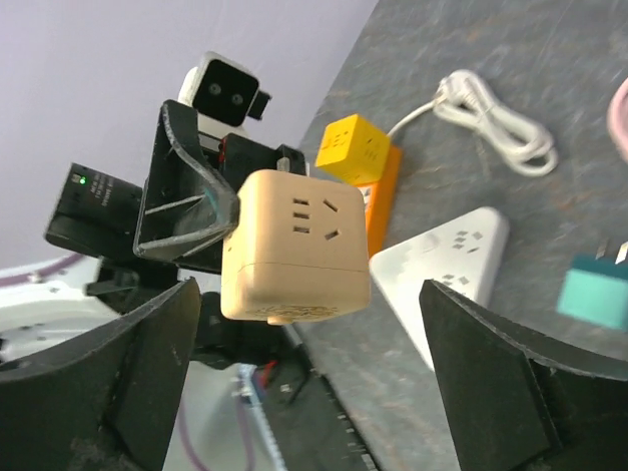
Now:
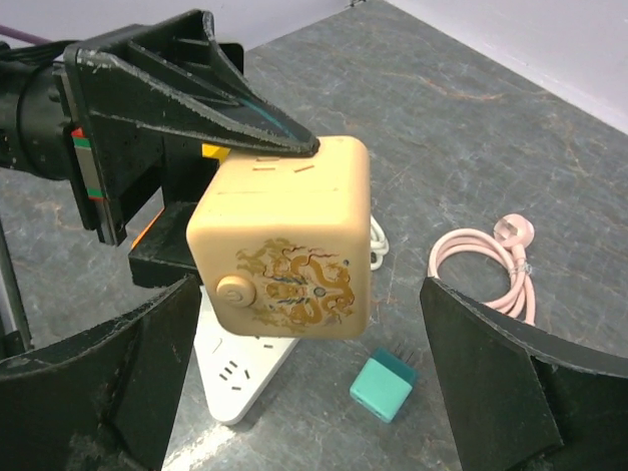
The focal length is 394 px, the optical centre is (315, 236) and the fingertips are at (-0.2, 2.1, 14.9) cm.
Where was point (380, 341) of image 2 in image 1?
[584, 245]
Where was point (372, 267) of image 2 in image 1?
[541, 171]
